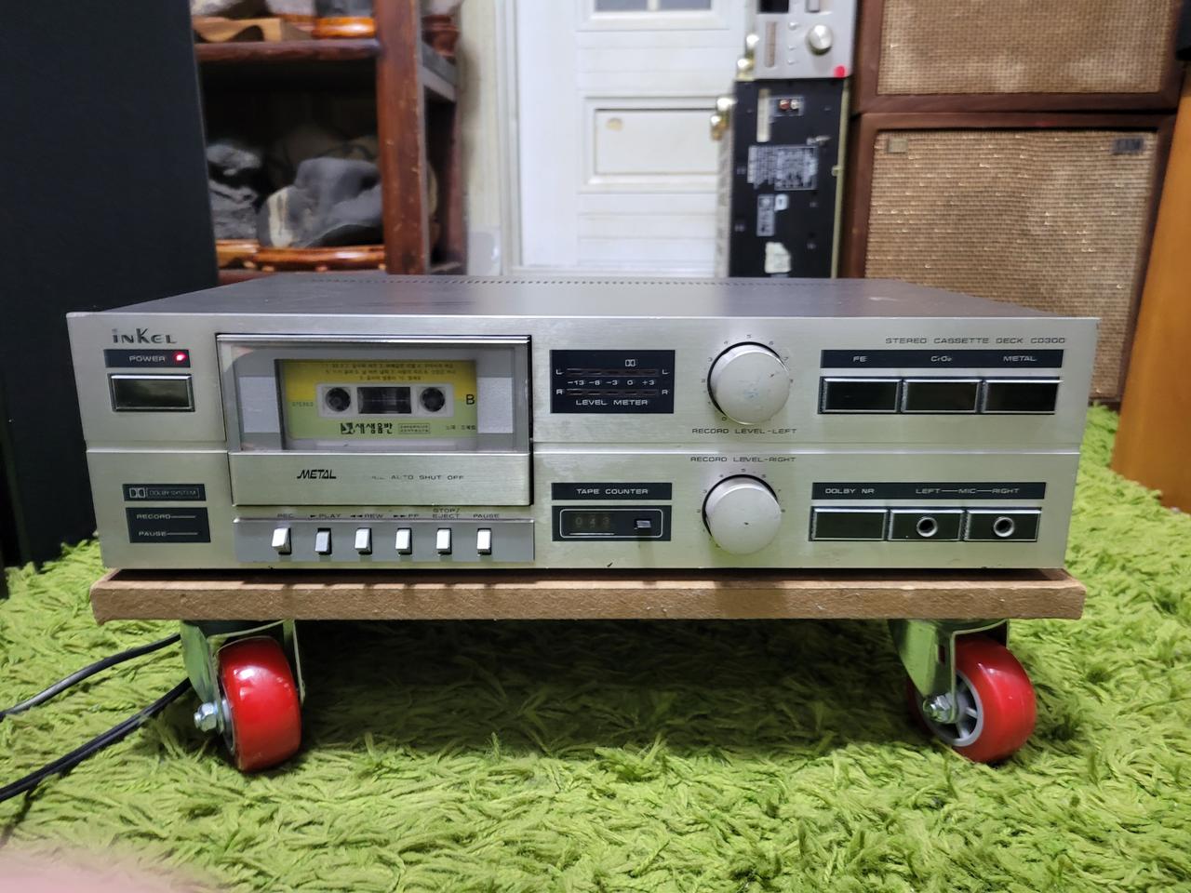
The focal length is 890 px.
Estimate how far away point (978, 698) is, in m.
0.438
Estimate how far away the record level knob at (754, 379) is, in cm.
38.2
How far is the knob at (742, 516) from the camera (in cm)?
39.6
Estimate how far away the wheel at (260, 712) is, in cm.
44.2
